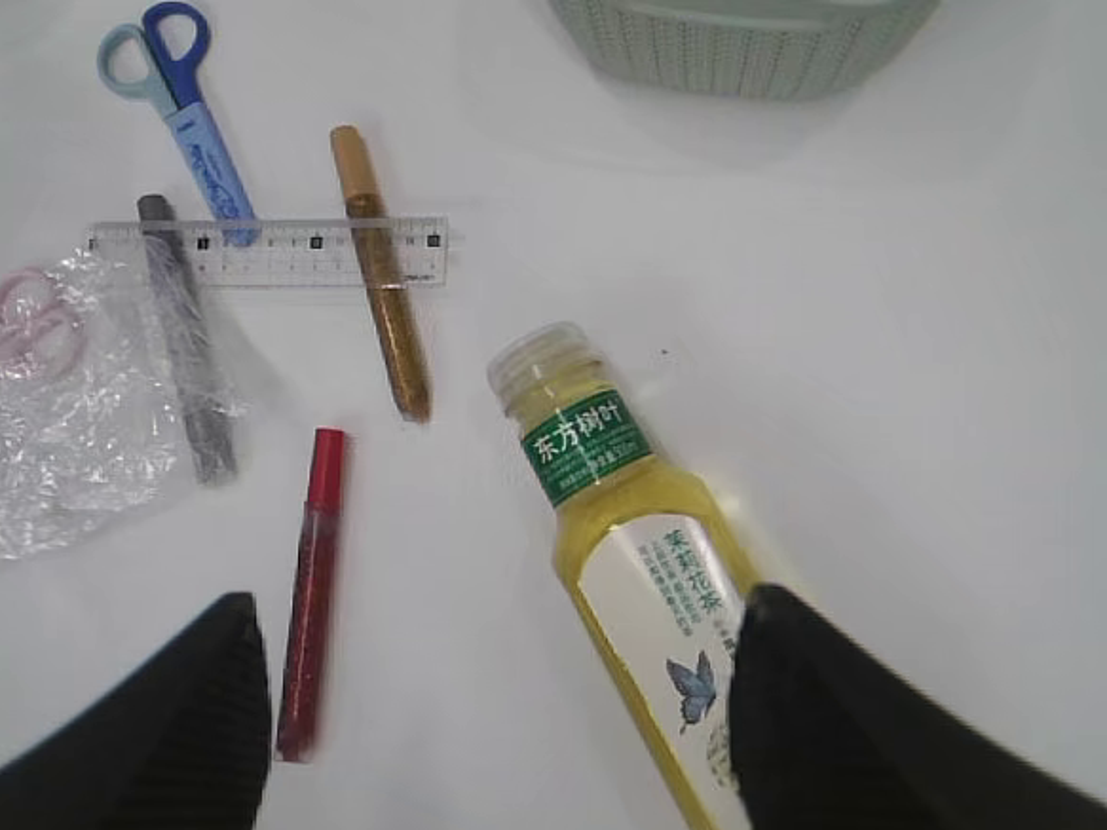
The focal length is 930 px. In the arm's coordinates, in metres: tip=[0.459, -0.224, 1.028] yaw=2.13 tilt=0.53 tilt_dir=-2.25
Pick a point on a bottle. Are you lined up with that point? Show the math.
Bottle: pixel (654, 568)
Spot straight below the gripper: (592, 537)
Gap right in the picture ≈ 0.020 m
Gap up in the picture ≈ -0.010 m
Picture right, in the arm's axes = (cos(yaw), sin(yaw)) = (cos(2.13), sin(2.13)) = (-0.531, 0.848)
Picture up, in the arm's axes = (-sin(yaw), cos(yaw)) = (-0.848, -0.531)
Move = gap right × picture right + gap up × picture up = 0.020 × (-0.531, 0.848) + (-0.010) × (-0.848, -0.531) = (-0.002, 0.022) m
New position = tip + move = (0.459, -0.224) + (-0.002, 0.022) = (0.457, -0.202) m
Length of the move = √((-0.002)² + 0.022²) = 0.022 m
Lined up (within 0.02 m)? 0.022 ≥ 0.02, so no
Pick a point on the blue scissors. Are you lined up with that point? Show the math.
Blue scissors: pixel (168, 86)
Spot straight below the gripper: (592, 537)
Gap right in the picture ≈ -0.193 m
Gap up in the picture ≈ 0.199 m
Picture right, in the arm's axes = (cos(yaw), sin(yaw)) = (cos(2.13), sin(2.13)) = (-0.531, 0.848)
Picture up, in the arm's axes = (-sin(yaw), cos(yaw)) = (-0.848, -0.531)
Move = gap right × picture right + gap up × picture up = -0.193 × (-0.531, 0.848) + 0.199 × (-0.848, -0.531) = (-0.066, -0.269) m
New position = tip + move = (0.459, -0.224) + (-0.066, -0.269) = (0.393, -0.493) m
Length of the move = √((-0.066)² + (-0.269)²) = 0.277 m
Lined up (within 0.02 m)? 0.277 ≥ 0.02, so no
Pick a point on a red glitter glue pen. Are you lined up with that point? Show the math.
Red glitter glue pen: pixel (319, 530)
Spot straight below the gripper: (592, 537)
Gap right in the picture ≈ -0.112 m
Gap up in the picture ≈ 0.000 m
Picture right, in the arm's axes = (cos(yaw), sin(yaw)) = (cos(2.13), sin(2.13)) = (-0.531, 0.848)
Picture up, in the arm's axes = (-sin(yaw), cos(yaw)) = (-0.848, -0.531)
Move = gap right × picture right + gap up × picture up = -0.112 × (-0.531, 0.848) + 0.000 × (-0.848, -0.531) = (0.059, -0.095) m
New position = tip + move = (0.459, -0.224) + (0.059, -0.095) = (0.518, -0.319) m
Length of the move = √(0.059² + (-0.095)²) = 0.112 m
Lined up (within 0.02 m)? 0.112 ≥ 0.02, so no
